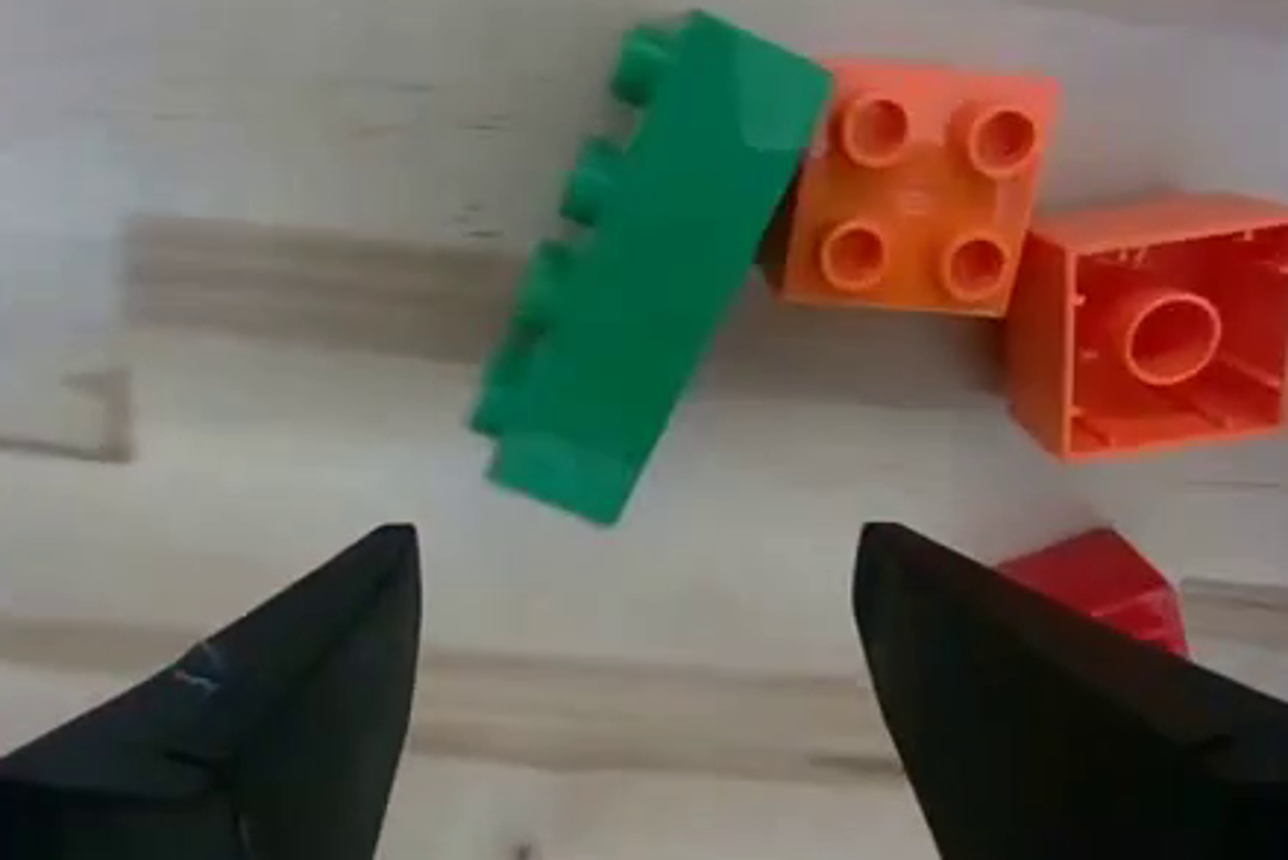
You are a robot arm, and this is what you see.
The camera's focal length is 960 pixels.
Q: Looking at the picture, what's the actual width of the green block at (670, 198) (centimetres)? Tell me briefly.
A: For the green block at (670, 198), the width is 2.1 cm.
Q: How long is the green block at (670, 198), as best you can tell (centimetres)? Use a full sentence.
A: The real-world length of the green block at (670, 198) comes to approximately 6.3 cm.
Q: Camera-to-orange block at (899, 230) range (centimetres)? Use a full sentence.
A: The distance from the camera to the orange block at (899, 230) is 12.6 cm.
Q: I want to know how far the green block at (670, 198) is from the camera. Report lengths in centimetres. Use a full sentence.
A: The distance from the camera to the green block at (670, 198) is 11.5 cm.
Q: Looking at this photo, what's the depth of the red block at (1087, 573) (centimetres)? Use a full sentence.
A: As far as I can tell, the red block at (1087, 573) is 15.7 cm from the camera.
